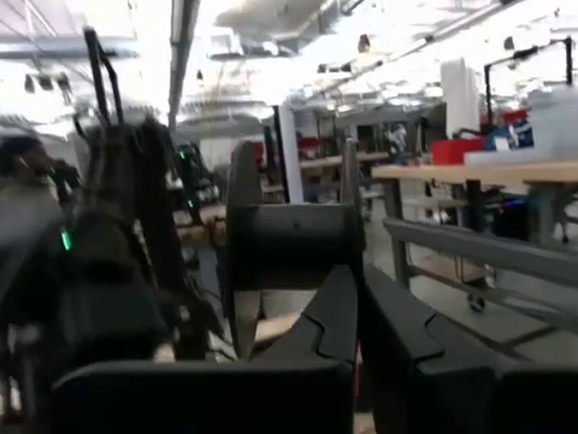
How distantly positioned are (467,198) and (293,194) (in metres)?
1.76

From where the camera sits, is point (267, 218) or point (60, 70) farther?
point (60, 70)

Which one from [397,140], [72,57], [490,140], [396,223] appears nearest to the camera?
[490,140]

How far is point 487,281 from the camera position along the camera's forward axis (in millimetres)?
1792

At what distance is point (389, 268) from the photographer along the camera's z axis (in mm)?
3503

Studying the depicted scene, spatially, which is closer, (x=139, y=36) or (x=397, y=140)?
(x=139, y=36)

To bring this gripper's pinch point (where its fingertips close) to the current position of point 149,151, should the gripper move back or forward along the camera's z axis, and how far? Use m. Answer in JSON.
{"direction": "forward", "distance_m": 0.387}

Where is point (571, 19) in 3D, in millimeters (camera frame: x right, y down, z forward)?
(3571, -2492, 4593)

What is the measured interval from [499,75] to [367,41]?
200.3 centimetres

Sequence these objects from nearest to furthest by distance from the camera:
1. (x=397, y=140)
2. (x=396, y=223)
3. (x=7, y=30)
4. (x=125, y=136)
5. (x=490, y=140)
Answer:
(x=125, y=136) < (x=490, y=140) < (x=396, y=223) < (x=7, y=30) < (x=397, y=140)

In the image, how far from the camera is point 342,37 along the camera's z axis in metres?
5.38

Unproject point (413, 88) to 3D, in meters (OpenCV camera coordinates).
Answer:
(1.883, -1.934, 5.713)

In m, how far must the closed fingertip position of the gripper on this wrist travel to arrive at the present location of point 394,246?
2.16

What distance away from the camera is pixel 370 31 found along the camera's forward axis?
5.22 meters

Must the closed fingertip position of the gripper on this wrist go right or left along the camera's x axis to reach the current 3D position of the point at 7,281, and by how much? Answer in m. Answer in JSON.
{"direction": "left", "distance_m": 0.185}

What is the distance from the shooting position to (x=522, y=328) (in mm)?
2136

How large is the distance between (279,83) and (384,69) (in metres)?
1.58

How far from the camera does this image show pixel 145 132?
482mm

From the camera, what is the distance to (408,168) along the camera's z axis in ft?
6.25

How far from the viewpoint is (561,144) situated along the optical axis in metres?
1.16

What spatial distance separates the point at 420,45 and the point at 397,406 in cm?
621.9

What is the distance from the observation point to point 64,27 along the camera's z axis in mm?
4307

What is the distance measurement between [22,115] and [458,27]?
18.464 feet

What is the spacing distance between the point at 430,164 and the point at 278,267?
6.181ft

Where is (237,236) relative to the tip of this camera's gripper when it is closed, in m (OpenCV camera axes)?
(-0.034, -0.012, 0.010)

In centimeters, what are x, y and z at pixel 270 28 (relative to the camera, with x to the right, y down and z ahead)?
(-23.3, -243.1, 501.3)
